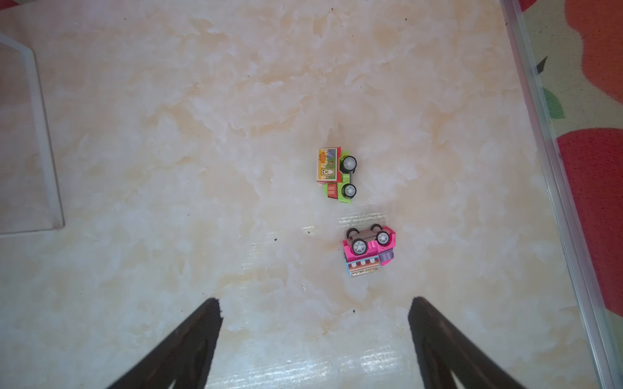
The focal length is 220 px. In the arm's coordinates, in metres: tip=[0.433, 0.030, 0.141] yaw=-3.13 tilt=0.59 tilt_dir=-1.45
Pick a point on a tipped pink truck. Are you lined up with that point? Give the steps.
Tipped pink truck: pixel (369, 250)
Going straight down, the gripper lands at: (322, 254)
Gap right in the image ≈ 0.042 m
Gap up in the image ≈ 0.008 m
Image right, in the arm's axes = (cos(yaw), sin(yaw)) = (cos(-3.13), sin(-3.13)) = (-1.000, -0.012)
Image up, in the arm's axes = (-sin(yaw), cos(yaw)) = (0.012, -1.000)
Move = gap right × image right + gap up × image up = 0.042 × (-1.000, -0.012) + 0.008 × (0.012, -1.000) = (-0.042, -0.009) m
New position = tip + move = (0.433, 0.030) + (-0.042, -0.009) = (0.391, 0.021) m
Distance to move = √((-0.042)² + (-0.009)²) = 0.043 m
Lined up (within 0.02 m)? 0.043 ≥ 0.02, so no
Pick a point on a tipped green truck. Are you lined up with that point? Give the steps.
Tipped green truck: pixel (335, 175)
Going straight down, the gripper lands at: (322, 254)
Gap right in the image ≈ 0.014 m
Gap up in the image ≈ 0.070 m
Image right, in the arm's axes = (cos(yaw), sin(yaw)) = (cos(-3.13), sin(-3.13)) = (-1.000, -0.012)
Image up, in the arm's axes = (-sin(yaw), cos(yaw)) = (0.012, -1.000)
Move = gap right × image right + gap up × image up = 0.014 × (-1.000, -0.012) + 0.070 × (0.012, -1.000) = (-0.013, -0.070) m
New position = tip + move = (0.433, 0.030) + (-0.013, -0.070) = (0.420, -0.040) m
Distance to move = √((-0.013)² + (-0.070)²) = 0.071 m
Lined up (within 0.02 m)? 0.071 ≥ 0.02, so no
